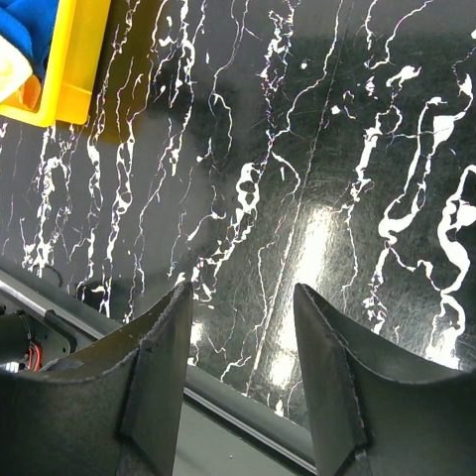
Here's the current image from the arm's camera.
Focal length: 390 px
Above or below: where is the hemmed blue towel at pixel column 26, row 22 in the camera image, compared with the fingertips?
Above.

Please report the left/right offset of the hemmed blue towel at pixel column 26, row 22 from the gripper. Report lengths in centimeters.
Left: 23.8cm.

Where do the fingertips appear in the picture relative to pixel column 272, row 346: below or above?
Above.

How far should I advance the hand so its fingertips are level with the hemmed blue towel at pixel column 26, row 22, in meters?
0.374m.

